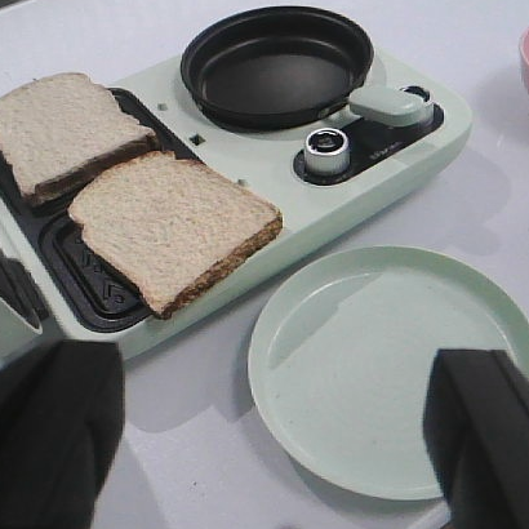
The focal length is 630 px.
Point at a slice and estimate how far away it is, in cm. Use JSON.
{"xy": [172, 223], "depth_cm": 43.2}
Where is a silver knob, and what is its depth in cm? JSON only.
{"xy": [327, 145], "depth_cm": 45.8}
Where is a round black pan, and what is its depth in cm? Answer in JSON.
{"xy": [278, 67], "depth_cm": 57.5}
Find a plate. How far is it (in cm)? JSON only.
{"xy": [347, 338], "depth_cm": 43.3}
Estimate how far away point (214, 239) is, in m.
0.415
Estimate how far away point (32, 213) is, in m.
0.471
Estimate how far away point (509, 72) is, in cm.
62.6
